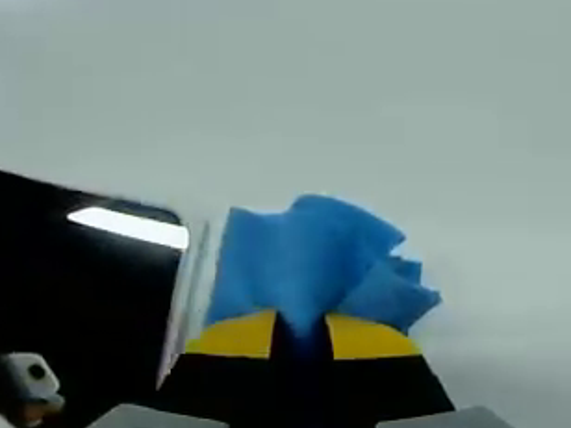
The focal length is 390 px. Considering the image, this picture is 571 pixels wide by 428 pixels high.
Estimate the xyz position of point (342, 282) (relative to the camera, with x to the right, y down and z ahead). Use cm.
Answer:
(1.7, 2.1, 11.5)

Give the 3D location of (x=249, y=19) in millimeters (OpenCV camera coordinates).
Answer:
(-23, -121, 223)

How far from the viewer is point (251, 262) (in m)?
0.13

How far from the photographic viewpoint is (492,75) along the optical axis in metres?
0.18

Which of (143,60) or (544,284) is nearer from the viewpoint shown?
(544,284)

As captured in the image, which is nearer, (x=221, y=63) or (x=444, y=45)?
(x=444, y=45)

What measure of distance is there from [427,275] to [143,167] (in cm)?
15.5

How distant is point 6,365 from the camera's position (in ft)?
0.60

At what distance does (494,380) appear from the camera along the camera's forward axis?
0.14 metres

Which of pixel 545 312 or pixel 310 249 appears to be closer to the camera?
pixel 310 249

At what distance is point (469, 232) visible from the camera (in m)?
0.16

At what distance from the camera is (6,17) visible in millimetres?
312

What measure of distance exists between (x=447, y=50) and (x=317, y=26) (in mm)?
77

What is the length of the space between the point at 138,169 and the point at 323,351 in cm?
15.2

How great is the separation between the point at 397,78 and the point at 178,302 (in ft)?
0.51

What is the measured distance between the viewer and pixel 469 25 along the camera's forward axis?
0.19 metres

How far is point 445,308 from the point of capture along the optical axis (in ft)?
0.50

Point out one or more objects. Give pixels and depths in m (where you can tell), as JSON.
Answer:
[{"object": "mirror", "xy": [56, 291]}, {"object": "blue cleaning cloth", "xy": [306, 252], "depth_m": 0.119}]
